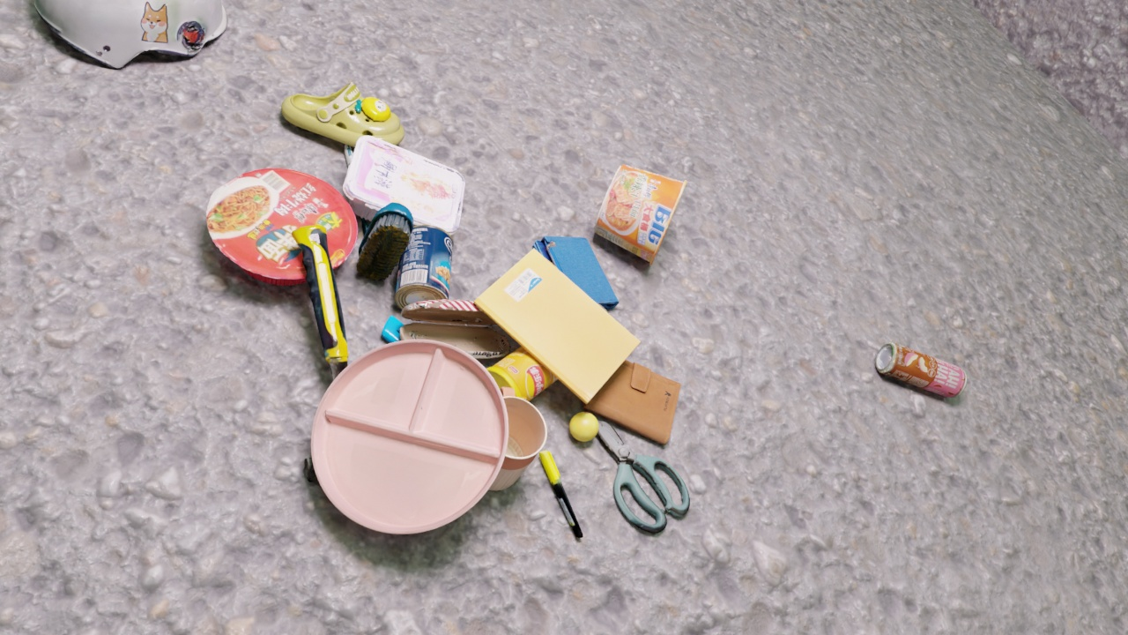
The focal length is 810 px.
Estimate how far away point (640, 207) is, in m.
1.268
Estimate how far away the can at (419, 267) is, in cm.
114.4
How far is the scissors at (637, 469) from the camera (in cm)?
112.0
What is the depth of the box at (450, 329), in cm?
110.6
